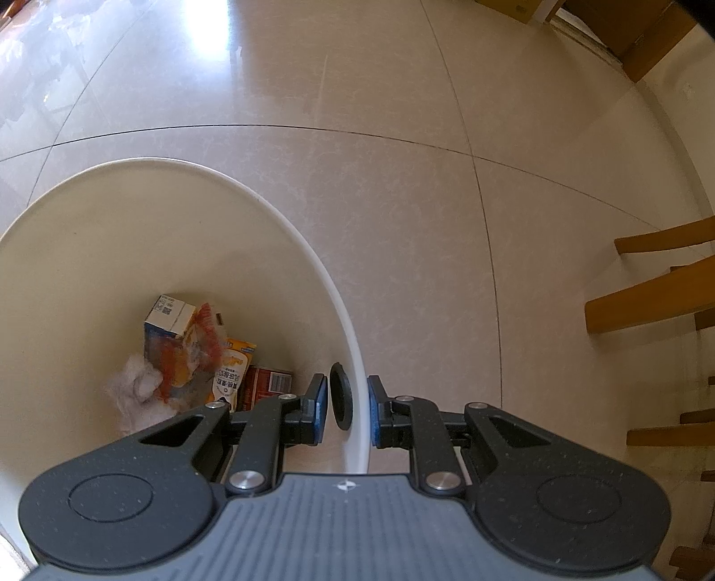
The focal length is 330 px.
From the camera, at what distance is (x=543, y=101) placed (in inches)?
23.74

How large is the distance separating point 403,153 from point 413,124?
6.9 centimetres

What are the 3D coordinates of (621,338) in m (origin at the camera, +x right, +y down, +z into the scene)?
(0.540, 0.060, 0.500)

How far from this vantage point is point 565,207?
525 mm

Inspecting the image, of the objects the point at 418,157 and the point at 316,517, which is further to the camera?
the point at 418,157

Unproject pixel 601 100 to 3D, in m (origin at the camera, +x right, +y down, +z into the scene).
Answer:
(0.875, -0.717, 0.737)

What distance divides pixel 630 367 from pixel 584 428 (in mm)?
200

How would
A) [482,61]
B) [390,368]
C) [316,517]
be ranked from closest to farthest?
[316,517] < [390,368] < [482,61]

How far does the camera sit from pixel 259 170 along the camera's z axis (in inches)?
15.46

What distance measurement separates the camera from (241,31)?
434mm

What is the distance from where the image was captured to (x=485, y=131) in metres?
0.512

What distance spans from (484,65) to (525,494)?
0.839 meters

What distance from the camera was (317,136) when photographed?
42.5cm

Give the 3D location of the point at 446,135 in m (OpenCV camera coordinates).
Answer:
(0.162, -0.284, 0.484)

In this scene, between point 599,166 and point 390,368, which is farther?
point 599,166

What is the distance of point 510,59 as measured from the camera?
0.621 meters

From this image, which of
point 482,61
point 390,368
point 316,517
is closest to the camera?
point 316,517

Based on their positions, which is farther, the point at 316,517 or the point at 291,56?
the point at 291,56

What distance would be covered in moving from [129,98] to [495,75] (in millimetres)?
730

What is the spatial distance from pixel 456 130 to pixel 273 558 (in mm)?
599

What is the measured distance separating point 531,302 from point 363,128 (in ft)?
1.186

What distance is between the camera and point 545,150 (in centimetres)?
55.0

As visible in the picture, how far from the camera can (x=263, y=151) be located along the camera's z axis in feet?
1.311
